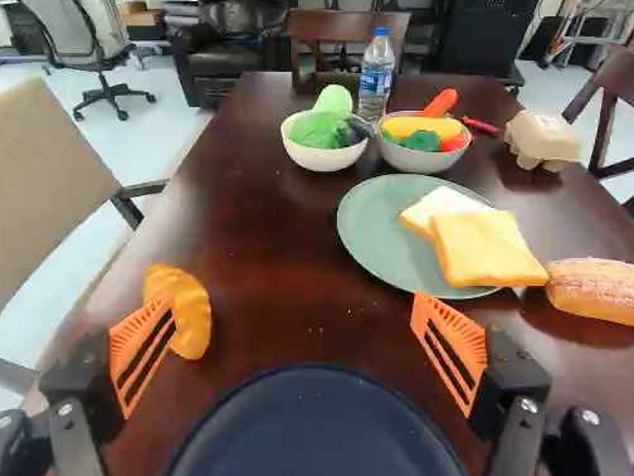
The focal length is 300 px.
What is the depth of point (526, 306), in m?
0.36
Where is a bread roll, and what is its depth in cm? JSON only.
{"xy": [609, 291], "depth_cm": 31.8}
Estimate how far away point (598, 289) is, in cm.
32.2
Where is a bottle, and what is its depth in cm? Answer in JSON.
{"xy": [376, 76], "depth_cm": 58.1}
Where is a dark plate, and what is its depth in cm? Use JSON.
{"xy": [307, 466], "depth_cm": 24.9}
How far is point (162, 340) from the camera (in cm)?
16.2
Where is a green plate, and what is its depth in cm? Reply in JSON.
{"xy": [379, 228], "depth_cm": 45.0}
